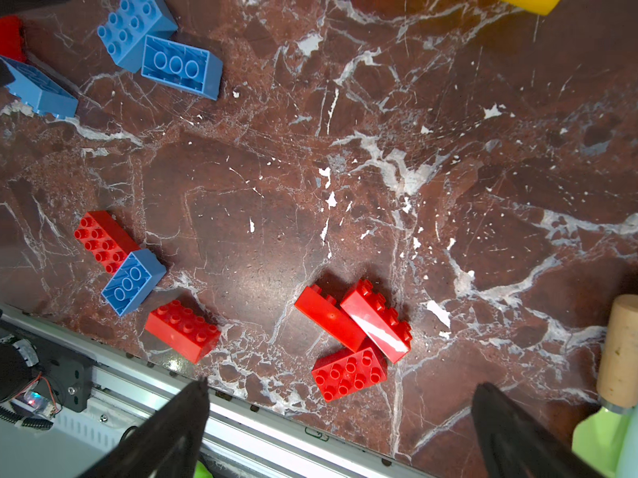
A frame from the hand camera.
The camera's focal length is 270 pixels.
How long is the blue brick located at [177, 65] from one end to the other?
A. 7.2 centimetres
B. 3.6 centimetres
C. 2.6 centimetres
D. 5.1 centimetres
Answer: A. 7.2 centimetres
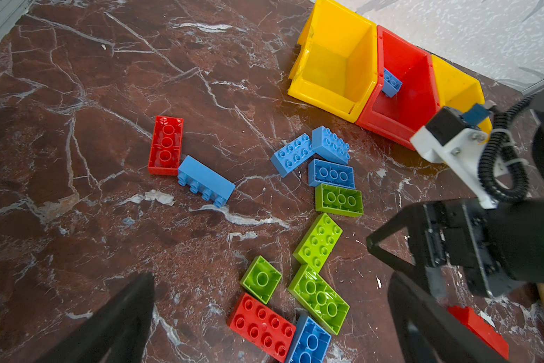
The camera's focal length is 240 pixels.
How long is the green brick located at [312, 291] from one end to the other?
A. 55.7 centimetres
B. 14.1 centimetres
C. 7.1 centimetres
D. 28.0 centimetres
Answer: C. 7.1 centimetres
